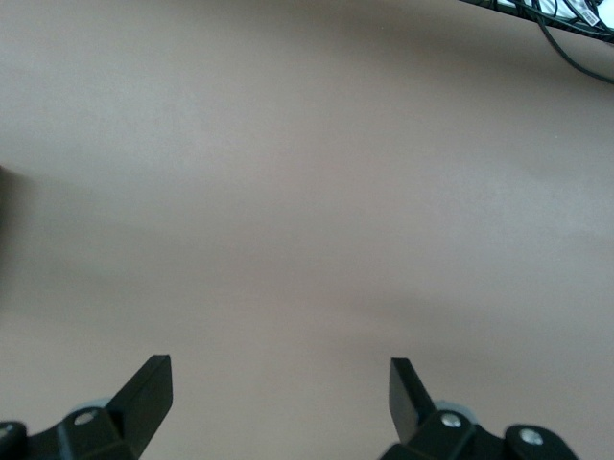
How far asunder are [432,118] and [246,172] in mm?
296

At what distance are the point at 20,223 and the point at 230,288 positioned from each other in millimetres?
334

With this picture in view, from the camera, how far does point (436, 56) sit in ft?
1.827

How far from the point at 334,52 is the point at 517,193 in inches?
14.05

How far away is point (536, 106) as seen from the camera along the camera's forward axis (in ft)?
1.861

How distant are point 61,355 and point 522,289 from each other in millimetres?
738

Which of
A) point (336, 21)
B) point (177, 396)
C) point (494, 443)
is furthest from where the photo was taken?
point (177, 396)

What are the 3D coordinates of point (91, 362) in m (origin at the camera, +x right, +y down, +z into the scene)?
(-0.344, 0.208, 0.581)

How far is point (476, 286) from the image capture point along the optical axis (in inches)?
23.18

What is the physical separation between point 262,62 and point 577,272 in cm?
59.4

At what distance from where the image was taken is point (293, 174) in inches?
22.27

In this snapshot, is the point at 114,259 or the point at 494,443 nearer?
the point at 494,443

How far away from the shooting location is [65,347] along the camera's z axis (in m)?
0.578

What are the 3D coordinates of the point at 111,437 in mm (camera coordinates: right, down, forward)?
(-54, 56, 100)

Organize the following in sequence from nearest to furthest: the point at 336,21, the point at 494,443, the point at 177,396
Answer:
the point at 494,443 < the point at 336,21 < the point at 177,396

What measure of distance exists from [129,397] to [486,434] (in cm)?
10.9

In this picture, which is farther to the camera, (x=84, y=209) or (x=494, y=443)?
(x=84, y=209)

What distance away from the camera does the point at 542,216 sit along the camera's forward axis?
58.2cm

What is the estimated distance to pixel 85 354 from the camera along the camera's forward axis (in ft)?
1.902

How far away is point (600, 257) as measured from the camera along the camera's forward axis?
59.0 cm

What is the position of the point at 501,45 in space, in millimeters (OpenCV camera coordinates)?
(291, -283, 558)

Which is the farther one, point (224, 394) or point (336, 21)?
point (224, 394)

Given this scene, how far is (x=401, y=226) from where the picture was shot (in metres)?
0.577
